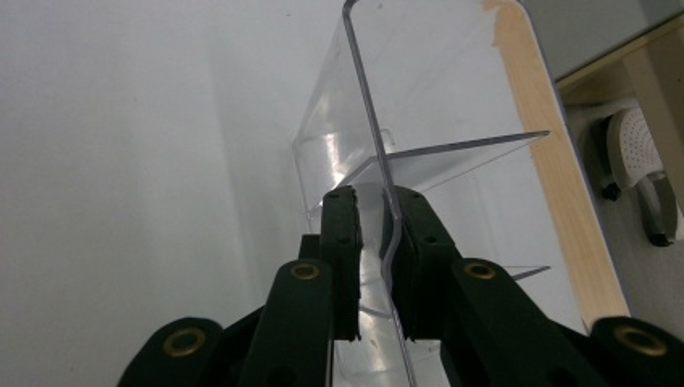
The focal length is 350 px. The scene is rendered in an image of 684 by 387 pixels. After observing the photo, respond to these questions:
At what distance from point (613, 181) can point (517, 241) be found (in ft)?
5.28

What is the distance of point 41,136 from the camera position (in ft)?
0.45

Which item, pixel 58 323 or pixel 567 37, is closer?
pixel 58 323

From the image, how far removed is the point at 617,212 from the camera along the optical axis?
4.742ft

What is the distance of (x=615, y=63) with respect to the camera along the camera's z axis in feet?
3.65

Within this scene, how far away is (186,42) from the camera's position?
17.2 cm

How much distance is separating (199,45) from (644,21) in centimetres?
131.9

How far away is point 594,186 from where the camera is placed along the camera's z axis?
141.0cm

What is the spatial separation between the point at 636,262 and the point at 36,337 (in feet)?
6.09

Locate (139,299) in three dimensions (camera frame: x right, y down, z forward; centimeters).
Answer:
(-8.0, 4.2, 13.8)

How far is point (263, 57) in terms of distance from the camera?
0.622ft

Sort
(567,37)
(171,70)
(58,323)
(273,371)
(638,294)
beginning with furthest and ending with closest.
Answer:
(638,294)
(567,37)
(171,70)
(58,323)
(273,371)

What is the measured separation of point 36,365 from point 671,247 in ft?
7.07

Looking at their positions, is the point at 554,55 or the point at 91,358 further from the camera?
the point at 554,55

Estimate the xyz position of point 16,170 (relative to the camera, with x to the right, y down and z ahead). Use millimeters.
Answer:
(-122, -9, 131)

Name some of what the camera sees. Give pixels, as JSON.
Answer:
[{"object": "clear box", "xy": [420, 89]}]

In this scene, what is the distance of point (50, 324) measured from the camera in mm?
125

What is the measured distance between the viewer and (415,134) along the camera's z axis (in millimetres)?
224
